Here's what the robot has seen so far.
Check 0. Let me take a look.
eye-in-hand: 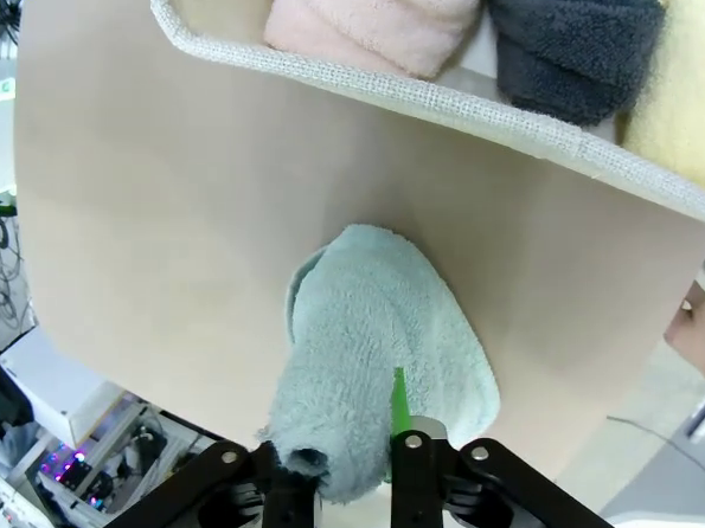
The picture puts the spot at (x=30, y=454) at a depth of 141.9 centimeters.
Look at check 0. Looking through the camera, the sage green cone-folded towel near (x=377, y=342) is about 12.8 centimeters away.
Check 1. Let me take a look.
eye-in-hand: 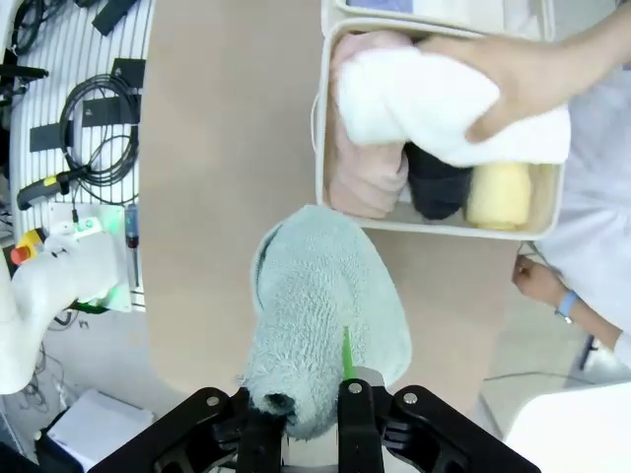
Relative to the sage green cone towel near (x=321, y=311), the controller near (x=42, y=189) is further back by 51.1 centimeters.
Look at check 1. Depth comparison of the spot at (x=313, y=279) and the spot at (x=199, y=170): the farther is the spot at (x=199, y=170).
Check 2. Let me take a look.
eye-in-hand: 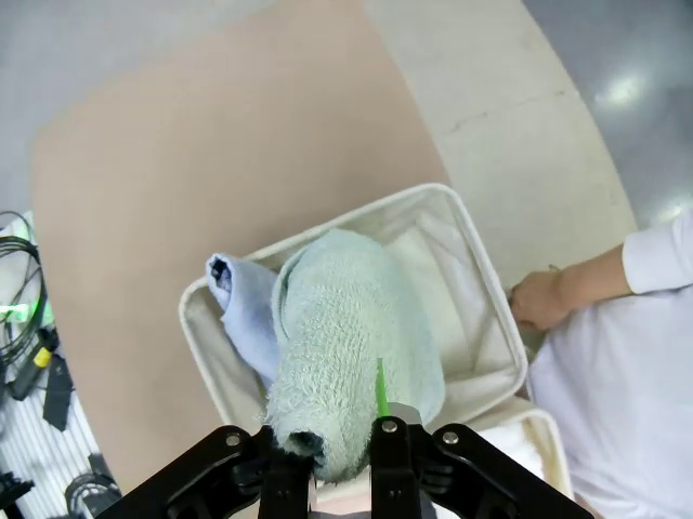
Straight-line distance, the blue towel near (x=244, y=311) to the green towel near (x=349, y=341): 18.1 centimeters.
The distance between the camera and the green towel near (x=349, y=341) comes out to 11.9 centimeters.
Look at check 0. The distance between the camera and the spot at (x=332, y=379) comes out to 11.1 centimeters.
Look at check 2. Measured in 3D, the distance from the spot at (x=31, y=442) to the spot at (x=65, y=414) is 16.3 centimeters.
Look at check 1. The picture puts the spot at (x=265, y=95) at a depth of 46.9 centimeters.
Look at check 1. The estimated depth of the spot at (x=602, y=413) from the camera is 56.9 centimeters.
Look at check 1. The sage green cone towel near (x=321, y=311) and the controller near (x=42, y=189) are 81.5 centimeters apart.
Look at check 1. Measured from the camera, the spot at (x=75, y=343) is 167.7 centimeters away.
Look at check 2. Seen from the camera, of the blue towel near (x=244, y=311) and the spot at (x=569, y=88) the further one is the spot at (x=569, y=88).
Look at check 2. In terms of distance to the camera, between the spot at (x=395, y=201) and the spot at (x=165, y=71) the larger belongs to the spot at (x=165, y=71).
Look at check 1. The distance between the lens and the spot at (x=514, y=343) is 144.9 centimeters.
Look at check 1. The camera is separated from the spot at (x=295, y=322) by 11.9 centimeters.
